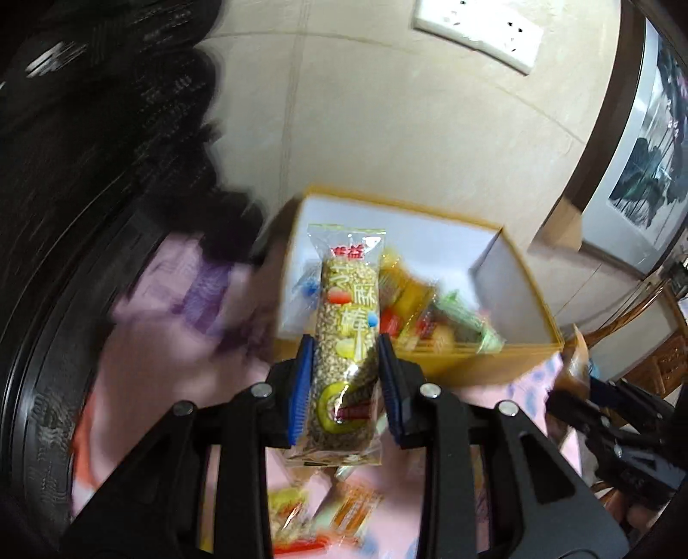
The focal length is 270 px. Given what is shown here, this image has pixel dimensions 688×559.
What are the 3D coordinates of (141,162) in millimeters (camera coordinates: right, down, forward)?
(-267, -146, 251)

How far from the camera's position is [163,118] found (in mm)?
214

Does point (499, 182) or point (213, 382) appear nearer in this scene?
point (213, 382)

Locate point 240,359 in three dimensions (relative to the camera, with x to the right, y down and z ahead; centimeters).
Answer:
(-12.1, 10.1, 28.2)

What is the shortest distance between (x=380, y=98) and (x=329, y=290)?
0.281 m

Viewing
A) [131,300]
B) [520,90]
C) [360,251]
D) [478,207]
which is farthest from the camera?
[478,207]

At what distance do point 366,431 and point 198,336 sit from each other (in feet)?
0.884

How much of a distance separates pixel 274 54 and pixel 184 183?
20.1 cm

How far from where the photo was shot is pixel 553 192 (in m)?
0.344

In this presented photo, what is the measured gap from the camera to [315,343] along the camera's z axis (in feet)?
0.376

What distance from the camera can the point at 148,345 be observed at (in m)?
0.261

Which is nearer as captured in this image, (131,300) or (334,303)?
(334,303)

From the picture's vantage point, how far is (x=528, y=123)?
0.269 metres

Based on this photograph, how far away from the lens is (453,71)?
9.42 inches

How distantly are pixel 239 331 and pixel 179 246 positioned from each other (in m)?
0.194

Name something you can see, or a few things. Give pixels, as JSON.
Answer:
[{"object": "clear-wrapped sesame bar", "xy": [346, 344]}]

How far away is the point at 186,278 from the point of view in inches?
13.37

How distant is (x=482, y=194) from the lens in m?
0.370
